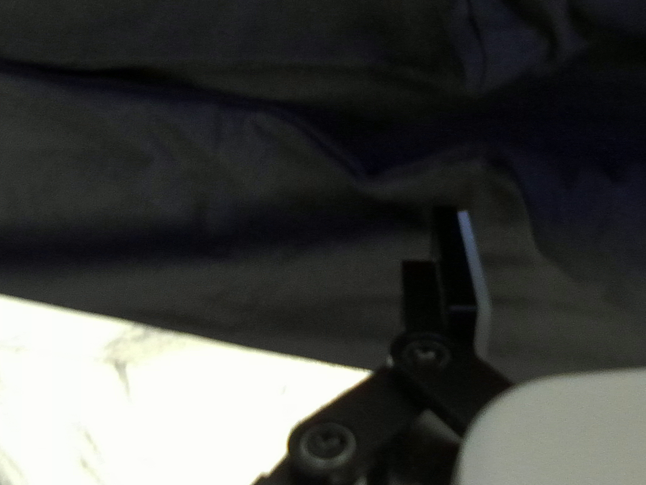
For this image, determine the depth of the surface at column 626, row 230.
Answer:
16 centimeters.
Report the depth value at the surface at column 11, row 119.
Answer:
24 centimeters.
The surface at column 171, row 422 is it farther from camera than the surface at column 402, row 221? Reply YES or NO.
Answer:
YES.
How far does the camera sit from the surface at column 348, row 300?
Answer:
22 centimeters.
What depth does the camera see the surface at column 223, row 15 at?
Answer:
19 centimeters.
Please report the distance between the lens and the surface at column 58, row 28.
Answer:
21 centimeters.
